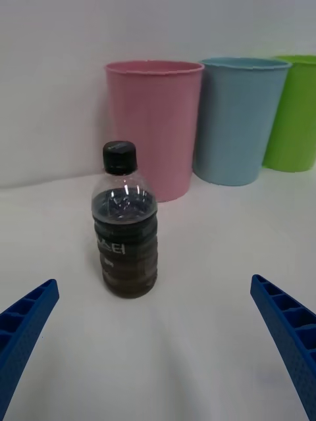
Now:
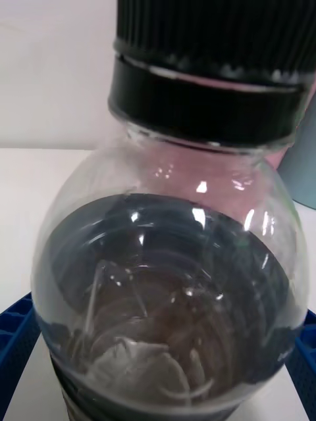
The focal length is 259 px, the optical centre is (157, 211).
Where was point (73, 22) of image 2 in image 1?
[56, 105]
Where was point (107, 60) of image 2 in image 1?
[80, 121]
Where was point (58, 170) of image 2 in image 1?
[63, 193]
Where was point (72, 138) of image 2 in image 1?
[66, 171]
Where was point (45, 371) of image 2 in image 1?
[90, 276]
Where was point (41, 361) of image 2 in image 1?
[87, 274]
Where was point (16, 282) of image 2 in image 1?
[62, 250]
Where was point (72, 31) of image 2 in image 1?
[57, 110]
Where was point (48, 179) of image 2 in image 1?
[59, 199]
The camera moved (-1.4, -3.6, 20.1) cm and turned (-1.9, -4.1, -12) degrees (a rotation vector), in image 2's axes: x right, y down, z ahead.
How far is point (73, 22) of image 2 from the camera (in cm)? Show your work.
In image 1: (56, 105)
Lens distortion: too large to triangulate
Estimated depth ≈ 28.4 cm
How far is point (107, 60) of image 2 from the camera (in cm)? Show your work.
In image 1: (80, 121)
Lens distortion: small
With the camera's turn undone = (80, 121) rotated by (1.9, 4.1, 12) degrees = (120, 101)
Parallax in y = 101 − 60 = 41 px
Pixels from centre = 101 − 211 = -110 px
Depth = (focal length × move down − pixels from centre × move ahead) ÷ parallax = (259 × (-3.6) − (-110) × 20.1) ÷ 41 = (-932.4 − (-2211)) ÷ 41 = 1278.6 ÷ 41 = 31.2 cm
